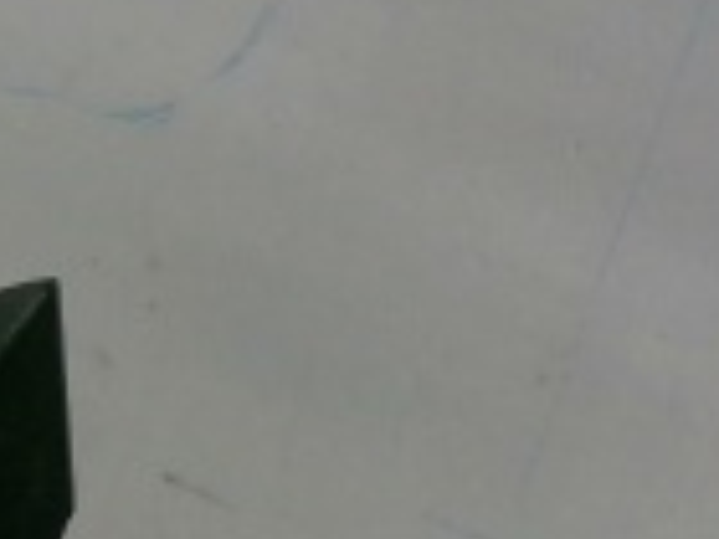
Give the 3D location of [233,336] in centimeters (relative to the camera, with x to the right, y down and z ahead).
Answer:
(-2.4, 1.3, 21.6)

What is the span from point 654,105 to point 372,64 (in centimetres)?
5.0

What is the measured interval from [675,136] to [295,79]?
0.226 ft

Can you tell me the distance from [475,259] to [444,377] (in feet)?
0.07

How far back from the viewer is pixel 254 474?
0.22 meters

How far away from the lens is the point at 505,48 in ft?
0.66

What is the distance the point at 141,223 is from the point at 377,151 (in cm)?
4.9

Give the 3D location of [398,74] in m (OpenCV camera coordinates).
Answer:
(0.007, -0.035, 0.204)

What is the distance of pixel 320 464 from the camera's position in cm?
21.5

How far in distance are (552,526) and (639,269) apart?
0.05 metres

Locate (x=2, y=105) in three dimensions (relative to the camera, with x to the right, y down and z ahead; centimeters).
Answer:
(-7.1, -3.3, 22.0)

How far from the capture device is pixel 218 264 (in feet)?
0.70

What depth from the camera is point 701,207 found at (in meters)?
0.20

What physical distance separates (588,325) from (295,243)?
0.06 metres

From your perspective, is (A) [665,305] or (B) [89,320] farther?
(B) [89,320]

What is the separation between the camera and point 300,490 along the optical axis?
21.6 cm

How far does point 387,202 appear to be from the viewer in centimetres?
20.7

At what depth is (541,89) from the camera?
20.0 centimetres

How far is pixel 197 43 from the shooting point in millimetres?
211
